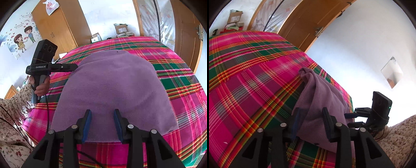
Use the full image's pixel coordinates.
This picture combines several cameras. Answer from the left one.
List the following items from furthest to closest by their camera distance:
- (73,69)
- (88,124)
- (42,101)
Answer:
(42,101)
(73,69)
(88,124)

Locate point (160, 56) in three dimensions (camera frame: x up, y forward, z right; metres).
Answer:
(0.143, 0.245, 0.245)

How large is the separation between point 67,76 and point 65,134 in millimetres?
301

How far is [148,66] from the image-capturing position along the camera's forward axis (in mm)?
158

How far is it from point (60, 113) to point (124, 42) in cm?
52.5

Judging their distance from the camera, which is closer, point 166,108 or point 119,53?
point 166,108

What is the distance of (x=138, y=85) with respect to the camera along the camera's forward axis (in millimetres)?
134

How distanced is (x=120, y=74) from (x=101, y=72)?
42mm

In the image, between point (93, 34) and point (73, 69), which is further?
point (93, 34)

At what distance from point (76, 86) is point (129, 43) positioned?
17.05 inches

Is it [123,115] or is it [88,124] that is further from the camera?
[123,115]

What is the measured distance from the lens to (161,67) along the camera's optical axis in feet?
0.68

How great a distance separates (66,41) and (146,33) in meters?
1.55

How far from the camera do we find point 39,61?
166 mm

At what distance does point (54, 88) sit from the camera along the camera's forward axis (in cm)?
29.6

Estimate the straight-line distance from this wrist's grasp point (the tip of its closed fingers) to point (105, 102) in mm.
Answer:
17

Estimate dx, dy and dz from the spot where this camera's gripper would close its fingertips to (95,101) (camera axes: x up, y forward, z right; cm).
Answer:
(1.8, 0.7, -1.4)

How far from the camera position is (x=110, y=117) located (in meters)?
0.12

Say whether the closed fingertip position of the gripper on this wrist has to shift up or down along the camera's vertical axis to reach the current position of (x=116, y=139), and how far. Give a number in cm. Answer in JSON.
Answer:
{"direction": "down", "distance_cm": 3.4}

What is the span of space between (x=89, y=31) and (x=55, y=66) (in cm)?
159.7

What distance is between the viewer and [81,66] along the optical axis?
0.652 ft

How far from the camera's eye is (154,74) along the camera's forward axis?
0.14 m

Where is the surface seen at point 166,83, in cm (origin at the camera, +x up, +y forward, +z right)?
(1.8, 16.3, 17.2)

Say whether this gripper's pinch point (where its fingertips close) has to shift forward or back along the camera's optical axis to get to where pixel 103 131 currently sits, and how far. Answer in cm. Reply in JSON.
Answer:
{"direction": "back", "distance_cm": 2.2}

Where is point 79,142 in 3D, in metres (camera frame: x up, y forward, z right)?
(-0.050, 0.063, -0.023)

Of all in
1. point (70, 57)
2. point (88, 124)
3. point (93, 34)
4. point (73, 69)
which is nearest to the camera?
point (88, 124)

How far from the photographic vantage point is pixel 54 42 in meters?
1.10
